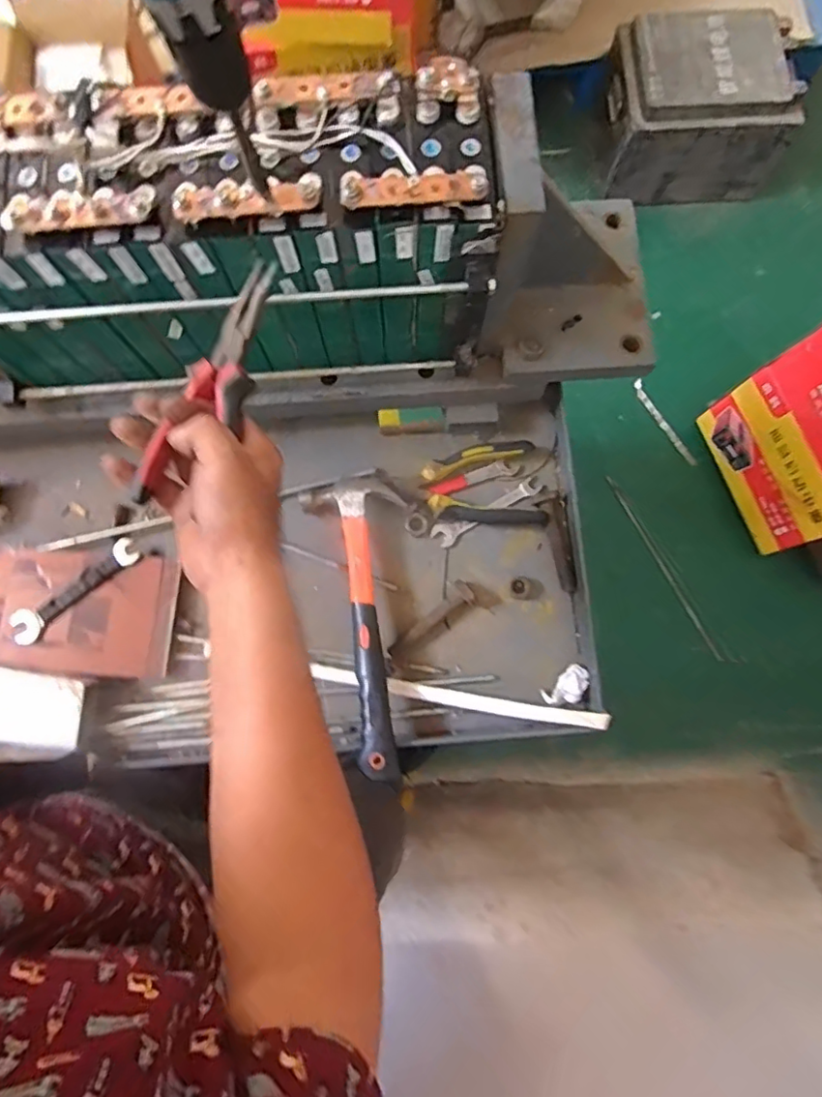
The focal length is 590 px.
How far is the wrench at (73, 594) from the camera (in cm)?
66.2
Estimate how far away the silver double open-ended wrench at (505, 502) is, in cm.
70.8
